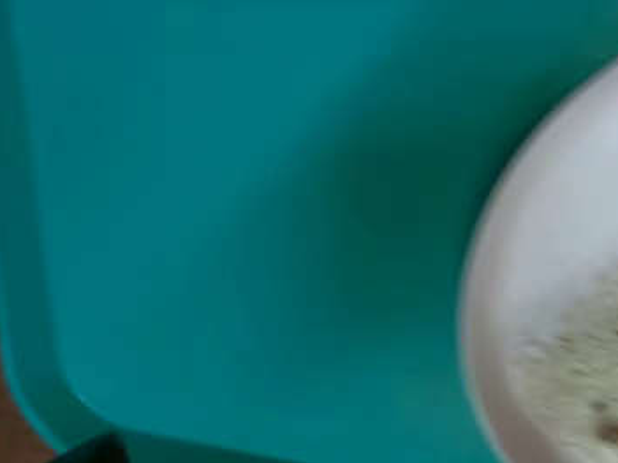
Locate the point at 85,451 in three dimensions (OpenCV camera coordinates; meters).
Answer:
(-0.032, 0.032, 0.087)

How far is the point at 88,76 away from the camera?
0.738 feet

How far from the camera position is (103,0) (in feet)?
0.707

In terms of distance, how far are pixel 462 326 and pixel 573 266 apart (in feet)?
0.140

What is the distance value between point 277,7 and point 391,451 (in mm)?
170

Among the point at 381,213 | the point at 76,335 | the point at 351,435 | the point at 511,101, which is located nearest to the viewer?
the point at 511,101

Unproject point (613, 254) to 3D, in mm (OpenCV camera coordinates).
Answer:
(100, 7, 177)

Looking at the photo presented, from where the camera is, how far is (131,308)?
0.804 ft

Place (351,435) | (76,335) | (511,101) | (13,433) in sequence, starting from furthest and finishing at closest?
(13,433) → (76,335) → (351,435) → (511,101)

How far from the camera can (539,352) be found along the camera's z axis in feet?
0.626

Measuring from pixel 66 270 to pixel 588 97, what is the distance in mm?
211

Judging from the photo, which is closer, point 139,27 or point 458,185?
point 458,185

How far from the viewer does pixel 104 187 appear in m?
0.235

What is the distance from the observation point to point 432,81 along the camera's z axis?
0.185 meters

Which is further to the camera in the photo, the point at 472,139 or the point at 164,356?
the point at 164,356

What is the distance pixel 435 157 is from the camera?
0.190 m

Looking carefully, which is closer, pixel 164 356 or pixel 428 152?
pixel 428 152

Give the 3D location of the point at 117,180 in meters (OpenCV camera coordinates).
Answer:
(-0.072, -0.019, 0.232)

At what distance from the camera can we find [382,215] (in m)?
0.200

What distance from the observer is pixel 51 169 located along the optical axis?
240mm

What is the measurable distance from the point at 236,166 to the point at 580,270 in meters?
0.126

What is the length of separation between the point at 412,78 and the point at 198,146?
0.083 m

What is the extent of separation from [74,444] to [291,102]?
6.82 inches
